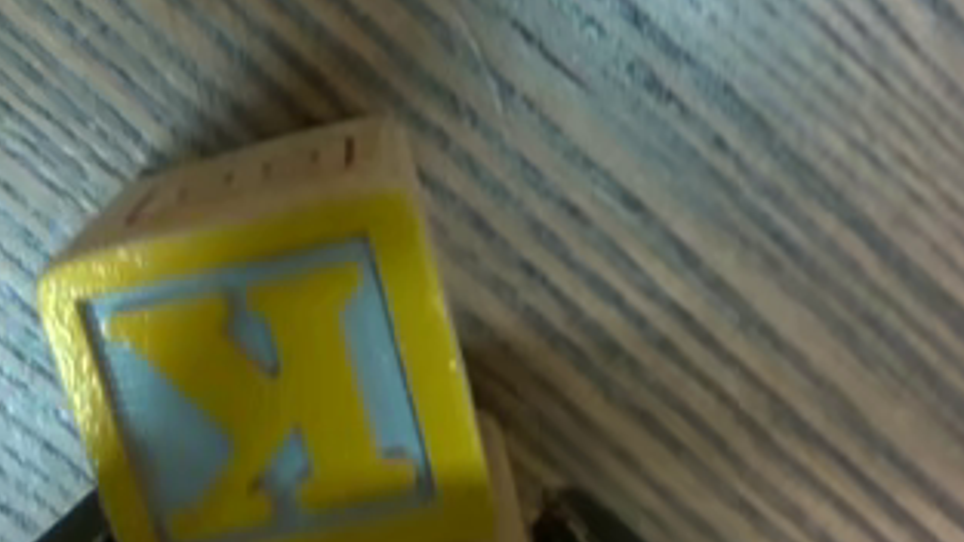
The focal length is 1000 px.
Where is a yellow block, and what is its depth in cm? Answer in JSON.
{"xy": [238, 297], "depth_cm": 7.5}
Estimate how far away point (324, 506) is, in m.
0.078
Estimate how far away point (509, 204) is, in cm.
10.2
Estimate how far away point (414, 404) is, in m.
0.076
